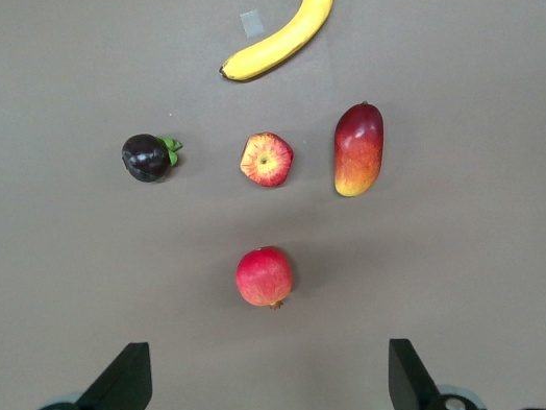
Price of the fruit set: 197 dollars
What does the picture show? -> Several pieces of fruit and a dark, round eggplant-like item lie on a plain grey surface, with dark gripper fingers at the bottom edge.
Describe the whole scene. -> A grey surface holds a banana at the top, with a dark purple item with a green stem, a red and yellow apple, and a red and yellow mango in a row below it. A red pomegranate sits beneath the apple. Two dark gripper fingers reach in from the bottom corners.
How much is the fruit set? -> The fruit set costs 197 dollars.
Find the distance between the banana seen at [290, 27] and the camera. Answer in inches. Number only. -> 19.6
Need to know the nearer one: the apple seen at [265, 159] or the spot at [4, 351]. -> apple seen at [265, 159]
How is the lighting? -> The lighting is soft and fairly even, with only faint shadows beside the objects.
